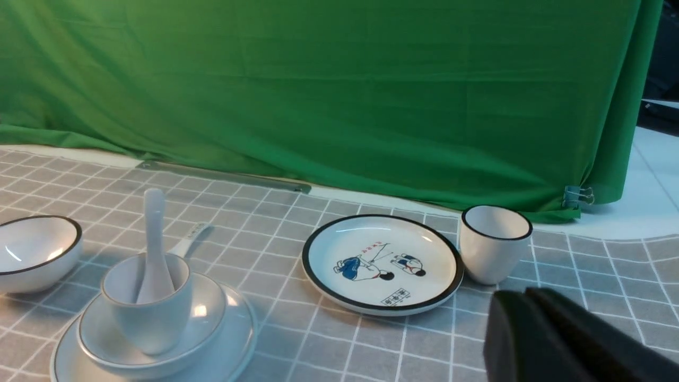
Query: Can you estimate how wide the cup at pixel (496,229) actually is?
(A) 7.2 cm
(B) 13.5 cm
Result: (A) 7.2 cm
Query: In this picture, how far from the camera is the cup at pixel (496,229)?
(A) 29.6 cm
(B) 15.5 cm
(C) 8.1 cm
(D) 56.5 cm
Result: (D) 56.5 cm
